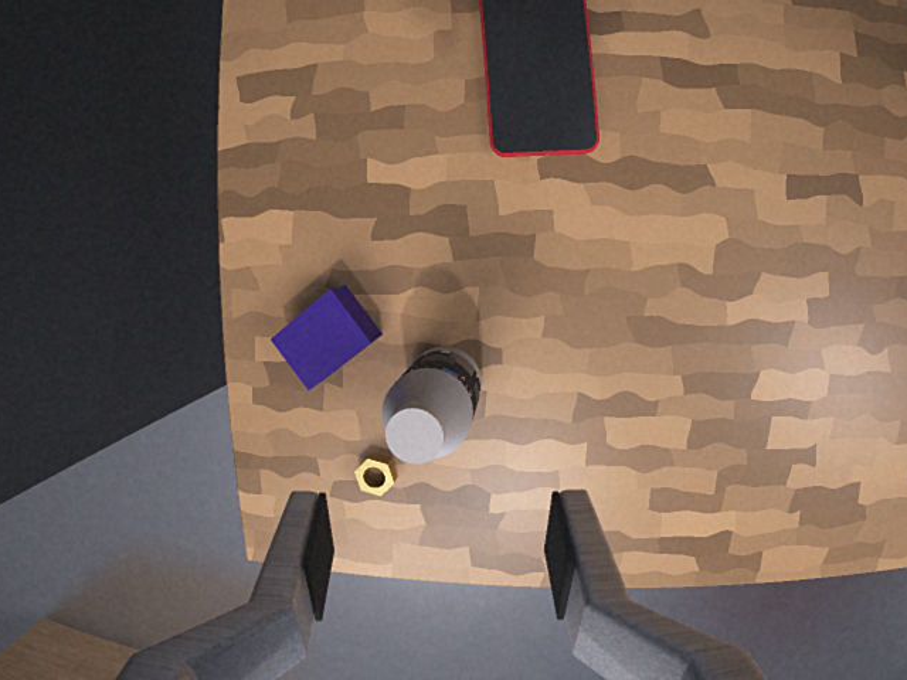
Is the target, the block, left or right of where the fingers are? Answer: left
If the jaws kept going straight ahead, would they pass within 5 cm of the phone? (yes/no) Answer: no
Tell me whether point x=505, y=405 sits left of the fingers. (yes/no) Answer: no
